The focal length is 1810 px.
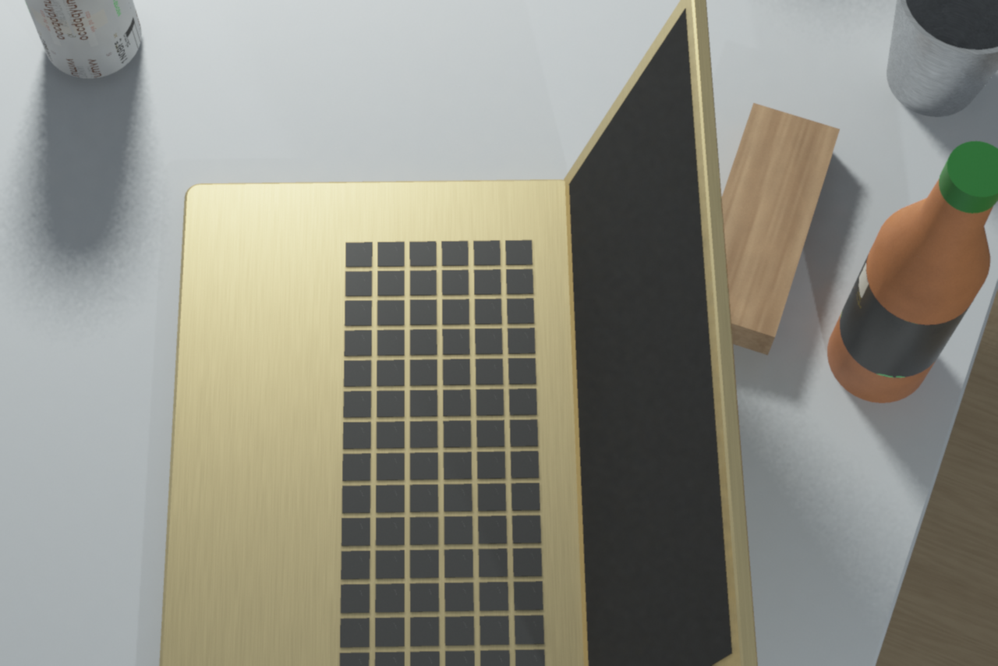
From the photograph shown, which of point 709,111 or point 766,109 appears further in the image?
point 766,109

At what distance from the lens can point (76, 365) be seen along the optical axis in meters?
1.057

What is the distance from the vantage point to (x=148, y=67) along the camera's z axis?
113.7cm

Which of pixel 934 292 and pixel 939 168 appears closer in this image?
pixel 934 292

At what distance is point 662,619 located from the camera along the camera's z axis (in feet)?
2.851

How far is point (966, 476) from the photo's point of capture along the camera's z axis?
1791 millimetres

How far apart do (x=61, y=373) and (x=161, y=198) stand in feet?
0.410

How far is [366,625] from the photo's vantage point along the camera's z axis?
3.234 feet

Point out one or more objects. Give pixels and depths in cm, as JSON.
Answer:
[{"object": "bottle", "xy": [918, 281], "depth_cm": 91.9}, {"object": "laptop", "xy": [467, 409], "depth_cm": 103.6}]

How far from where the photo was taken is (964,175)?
2.798ft

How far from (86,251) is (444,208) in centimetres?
21.7

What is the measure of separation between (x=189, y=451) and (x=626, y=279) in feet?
0.880

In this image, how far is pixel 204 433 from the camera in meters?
1.029

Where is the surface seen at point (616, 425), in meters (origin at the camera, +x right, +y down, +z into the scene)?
(0.062, 0.049, 0.961)

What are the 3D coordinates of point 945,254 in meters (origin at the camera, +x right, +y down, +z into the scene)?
(0.222, -0.039, 0.901)

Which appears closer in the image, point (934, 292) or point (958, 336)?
point (934, 292)

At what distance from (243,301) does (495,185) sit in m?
0.167

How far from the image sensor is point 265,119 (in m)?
1.123
